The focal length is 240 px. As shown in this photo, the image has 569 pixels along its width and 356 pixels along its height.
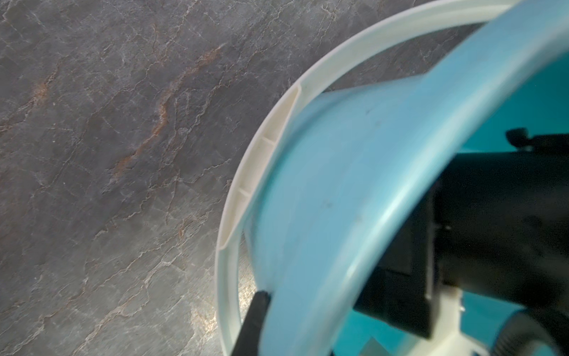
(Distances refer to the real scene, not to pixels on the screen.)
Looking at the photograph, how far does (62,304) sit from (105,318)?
1.61 inches

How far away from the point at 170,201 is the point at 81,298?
11.7 centimetres

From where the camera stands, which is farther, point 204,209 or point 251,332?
point 204,209

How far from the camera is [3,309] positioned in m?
0.213

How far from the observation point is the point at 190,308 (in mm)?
247

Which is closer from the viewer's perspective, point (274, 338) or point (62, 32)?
point (274, 338)

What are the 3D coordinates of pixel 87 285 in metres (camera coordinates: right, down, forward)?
(-0.191, 0.097, 0.228)

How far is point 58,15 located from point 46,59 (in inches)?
1.73

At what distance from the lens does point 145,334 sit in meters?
0.238

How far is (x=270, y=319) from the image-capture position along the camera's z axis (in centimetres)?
6.8

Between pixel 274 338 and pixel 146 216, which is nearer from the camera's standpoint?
pixel 274 338

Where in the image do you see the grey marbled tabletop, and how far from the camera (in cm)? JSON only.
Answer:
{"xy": [80, 144], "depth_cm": 22.8}

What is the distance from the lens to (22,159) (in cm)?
21.7

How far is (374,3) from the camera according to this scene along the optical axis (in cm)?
30.0

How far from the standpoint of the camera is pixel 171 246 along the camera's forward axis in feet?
0.801

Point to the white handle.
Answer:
(238,198)

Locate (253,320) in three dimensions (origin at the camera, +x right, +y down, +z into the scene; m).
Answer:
(-0.010, 0.043, 0.079)

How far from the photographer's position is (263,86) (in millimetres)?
268

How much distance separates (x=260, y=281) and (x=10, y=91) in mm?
298
